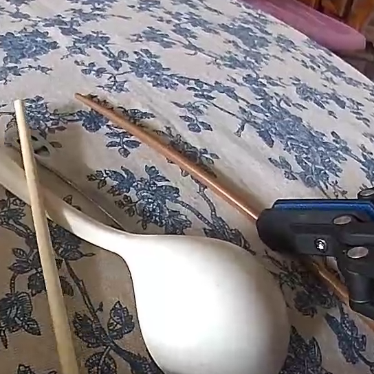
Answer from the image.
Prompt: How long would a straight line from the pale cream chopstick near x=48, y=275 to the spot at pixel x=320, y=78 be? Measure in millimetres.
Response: roughly 344 millimetres

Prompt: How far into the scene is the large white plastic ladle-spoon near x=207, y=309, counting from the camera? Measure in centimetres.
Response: roughly 12.7 centimetres

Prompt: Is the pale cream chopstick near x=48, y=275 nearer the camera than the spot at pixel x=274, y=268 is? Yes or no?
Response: yes

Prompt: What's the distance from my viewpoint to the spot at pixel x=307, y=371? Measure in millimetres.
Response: roughly 148 millimetres

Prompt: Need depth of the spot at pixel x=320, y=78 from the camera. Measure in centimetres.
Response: roughly 39.7 centimetres

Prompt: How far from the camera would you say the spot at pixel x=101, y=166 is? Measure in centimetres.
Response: roughly 20.6 centimetres

